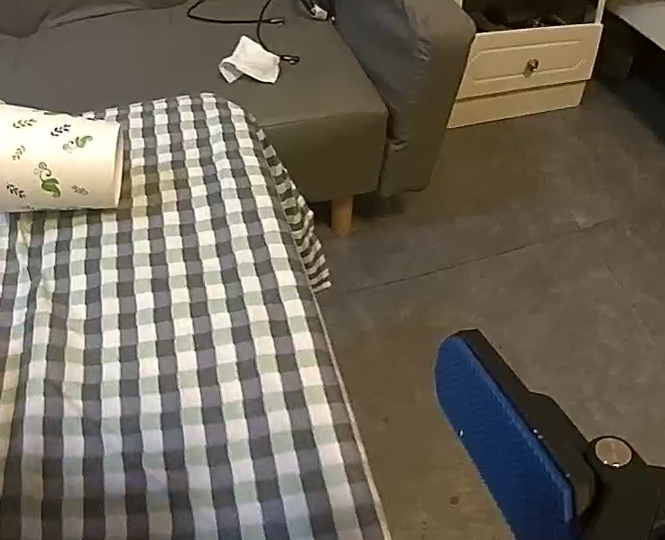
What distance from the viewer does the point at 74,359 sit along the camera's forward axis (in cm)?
25.5

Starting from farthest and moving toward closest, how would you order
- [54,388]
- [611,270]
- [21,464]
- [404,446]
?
[611,270], [404,446], [54,388], [21,464]

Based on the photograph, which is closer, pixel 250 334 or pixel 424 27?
pixel 250 334

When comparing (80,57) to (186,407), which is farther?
(80,57)

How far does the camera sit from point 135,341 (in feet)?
0.877

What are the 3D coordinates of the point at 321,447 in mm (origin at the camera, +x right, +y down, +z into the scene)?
(-2, 79, 239)

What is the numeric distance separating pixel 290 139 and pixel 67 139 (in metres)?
0.504

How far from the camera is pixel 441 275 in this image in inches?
38.09

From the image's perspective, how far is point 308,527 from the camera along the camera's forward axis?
21.5 cm

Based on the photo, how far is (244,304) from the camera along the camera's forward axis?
28.6 cm

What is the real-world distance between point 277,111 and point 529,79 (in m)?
0.724

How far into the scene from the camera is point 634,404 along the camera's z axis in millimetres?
815

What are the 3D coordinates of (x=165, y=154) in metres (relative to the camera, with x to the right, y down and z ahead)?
(-0.113, -0.078, 0.362)

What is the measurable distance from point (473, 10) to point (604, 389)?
923mm

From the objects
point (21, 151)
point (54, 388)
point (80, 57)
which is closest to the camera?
point (54, 388)

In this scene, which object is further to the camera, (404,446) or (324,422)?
(404,446)

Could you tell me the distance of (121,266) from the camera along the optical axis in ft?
0.972

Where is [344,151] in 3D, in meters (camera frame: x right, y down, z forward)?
(0.019, -0.174, 0.813)

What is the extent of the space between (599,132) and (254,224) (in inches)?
47.52

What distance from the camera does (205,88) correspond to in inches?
30.51

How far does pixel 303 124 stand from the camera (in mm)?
754

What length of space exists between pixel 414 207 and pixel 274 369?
838 mm

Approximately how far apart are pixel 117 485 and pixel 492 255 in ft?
2.883
